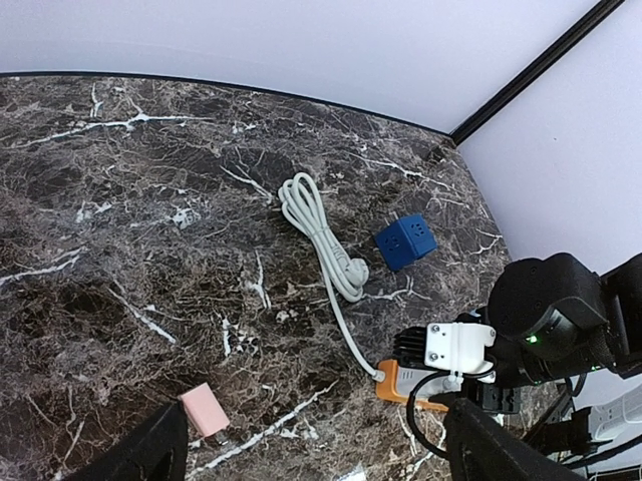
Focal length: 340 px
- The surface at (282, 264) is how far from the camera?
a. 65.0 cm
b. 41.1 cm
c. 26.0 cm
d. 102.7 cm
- b
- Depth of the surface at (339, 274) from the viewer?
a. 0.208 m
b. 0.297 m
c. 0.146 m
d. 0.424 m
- d
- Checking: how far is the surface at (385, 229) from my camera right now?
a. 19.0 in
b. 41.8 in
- a
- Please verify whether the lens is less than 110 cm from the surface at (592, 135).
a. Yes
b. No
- a
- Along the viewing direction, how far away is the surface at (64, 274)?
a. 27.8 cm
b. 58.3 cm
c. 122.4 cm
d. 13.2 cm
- a
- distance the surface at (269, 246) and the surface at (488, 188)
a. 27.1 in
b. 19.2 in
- a
